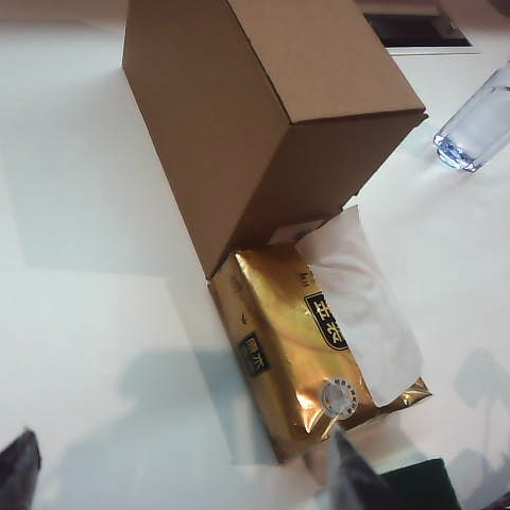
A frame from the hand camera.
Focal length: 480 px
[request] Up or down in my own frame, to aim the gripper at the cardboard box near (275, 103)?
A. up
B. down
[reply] A.
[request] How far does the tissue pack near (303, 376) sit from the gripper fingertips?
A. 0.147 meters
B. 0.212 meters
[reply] B.
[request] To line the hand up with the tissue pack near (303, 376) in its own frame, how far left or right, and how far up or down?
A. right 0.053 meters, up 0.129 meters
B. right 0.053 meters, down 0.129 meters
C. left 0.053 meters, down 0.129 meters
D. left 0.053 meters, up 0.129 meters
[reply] B.
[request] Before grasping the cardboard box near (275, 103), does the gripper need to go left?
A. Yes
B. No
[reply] B.
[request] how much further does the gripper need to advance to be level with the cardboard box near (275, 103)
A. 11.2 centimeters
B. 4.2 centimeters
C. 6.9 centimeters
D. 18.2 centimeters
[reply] D.
